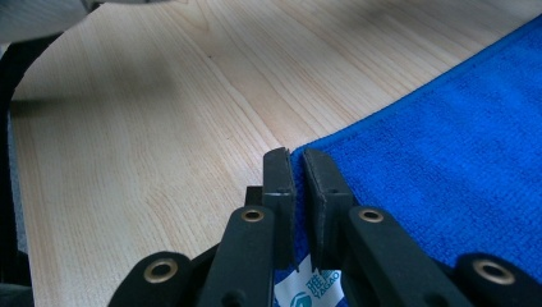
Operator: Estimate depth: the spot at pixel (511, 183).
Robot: It's 122 mm away.
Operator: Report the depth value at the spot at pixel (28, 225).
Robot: Close to 123 mm.
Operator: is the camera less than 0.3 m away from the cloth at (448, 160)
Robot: yes
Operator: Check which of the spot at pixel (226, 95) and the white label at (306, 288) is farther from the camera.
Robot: Probably the spot at pixel (226, 95).
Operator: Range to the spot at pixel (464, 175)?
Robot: The depth is 125 mm.
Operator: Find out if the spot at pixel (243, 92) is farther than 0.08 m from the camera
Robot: yes
